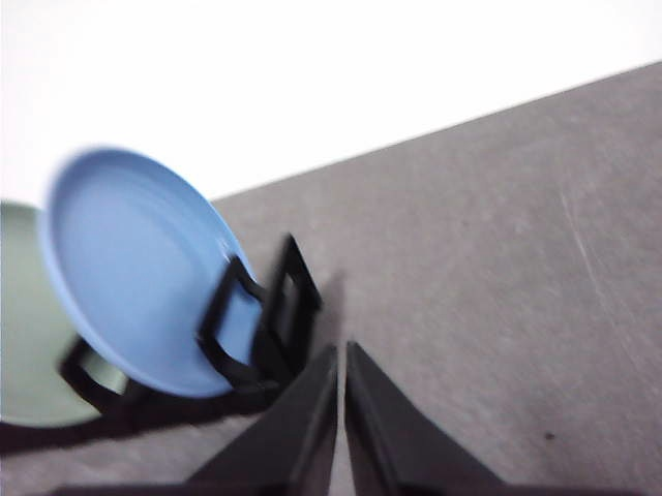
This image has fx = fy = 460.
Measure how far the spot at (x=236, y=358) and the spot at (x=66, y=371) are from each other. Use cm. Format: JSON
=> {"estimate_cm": 12.3}
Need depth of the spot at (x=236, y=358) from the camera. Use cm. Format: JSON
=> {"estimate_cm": 37.2}
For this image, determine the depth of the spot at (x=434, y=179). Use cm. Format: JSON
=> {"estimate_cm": 57.4}
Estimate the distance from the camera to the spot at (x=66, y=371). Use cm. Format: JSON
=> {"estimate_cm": 34.8}
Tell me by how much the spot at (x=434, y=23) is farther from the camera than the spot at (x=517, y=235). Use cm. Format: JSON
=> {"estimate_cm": 21.6}
